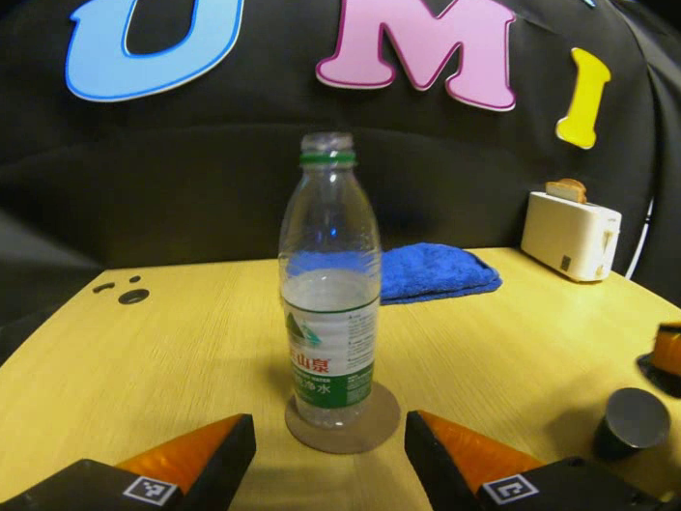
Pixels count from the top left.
The segment joining the surface at (182, 352) and the surface at (507, 473) has a length of 0.310 m.
Between the surface at (130, 151) and the surface at (182, 352), the object deeper in the scene is the surface at (130, 151).
Compared with the surface at (507, 473), the surface at (366, 322) is farther from the lens by 0.089 m.
The range from the camera to the surface at (268, 373) is 0.261 m.
Looking through the camera, the surface at (507, 381) is about 0.250 m away.
A string stretched from the surface at (507, 381) to the surface at (130, 151) would measure 0.575 m.
